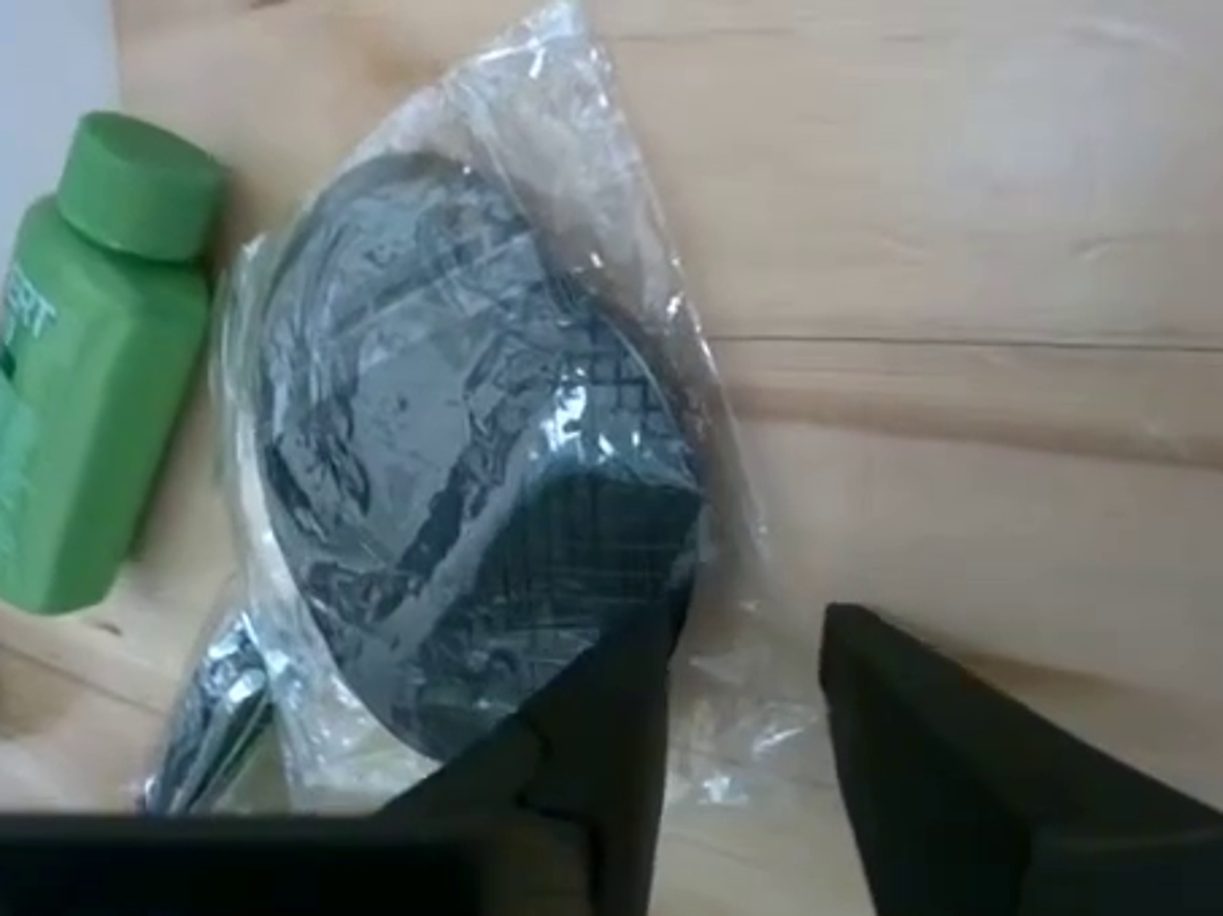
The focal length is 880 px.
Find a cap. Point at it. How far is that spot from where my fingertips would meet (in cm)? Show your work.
Where the fingertips would meet: at (751, 641), depth ~ 10.9 cm
Cap: at (144, 185), depth ~ 14.4 cm
Ahead = object depth - fingertip depth = 14.4 - 10.9 = 3.5 cm
Right of the fingertips ~ -9.7 cm
Down from the fingertips ~ -6.9 cm
Straight-line distance = sqrt(ahead**2 + right**2 + down**2) = sqrt(3.5**2 + (-9.7)**2 + (-6.9)**2) = 12.4 cm
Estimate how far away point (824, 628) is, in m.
0.106
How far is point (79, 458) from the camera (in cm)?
16.0
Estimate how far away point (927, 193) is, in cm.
9.5
